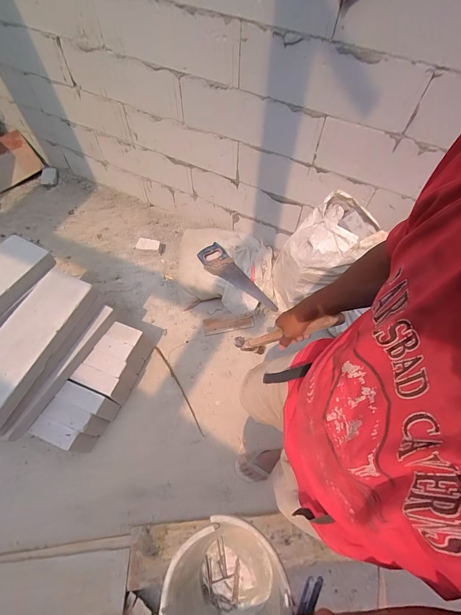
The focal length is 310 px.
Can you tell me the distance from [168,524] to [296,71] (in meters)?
1.705

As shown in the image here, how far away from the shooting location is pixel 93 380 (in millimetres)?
1247

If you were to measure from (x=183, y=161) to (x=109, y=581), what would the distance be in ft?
5.594

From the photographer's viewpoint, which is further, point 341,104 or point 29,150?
point 29,150

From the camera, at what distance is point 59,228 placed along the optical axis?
1786 millimetres

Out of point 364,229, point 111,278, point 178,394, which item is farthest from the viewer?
point 111,278

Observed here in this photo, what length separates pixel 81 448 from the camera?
48.78 inches

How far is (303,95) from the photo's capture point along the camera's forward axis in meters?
1.158

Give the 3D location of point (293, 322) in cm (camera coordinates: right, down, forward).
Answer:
(14.1, 3.3, 69.3)

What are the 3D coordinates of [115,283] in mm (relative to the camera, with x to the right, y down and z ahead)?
(-619, -127, 1666)

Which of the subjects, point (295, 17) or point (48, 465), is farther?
point (48, 465)

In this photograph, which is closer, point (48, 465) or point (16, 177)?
point (48, 465)

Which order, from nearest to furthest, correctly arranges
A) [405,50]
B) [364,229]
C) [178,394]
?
1. [405,50]
2. [364,229]
3. [178,394]

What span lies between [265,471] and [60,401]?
85.5 cm

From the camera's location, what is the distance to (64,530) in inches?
44.87

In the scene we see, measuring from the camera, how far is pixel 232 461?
127.6cm

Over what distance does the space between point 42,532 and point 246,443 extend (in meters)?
0.820

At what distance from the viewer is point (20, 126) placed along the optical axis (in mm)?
1726

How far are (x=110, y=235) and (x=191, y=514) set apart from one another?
1453mm

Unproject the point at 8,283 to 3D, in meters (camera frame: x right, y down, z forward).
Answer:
(-0.821, -0.089, 1.145)

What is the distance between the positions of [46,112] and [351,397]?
6.363 feet

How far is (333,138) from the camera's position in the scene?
3.767 feet

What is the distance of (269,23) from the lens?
1032 millimetres
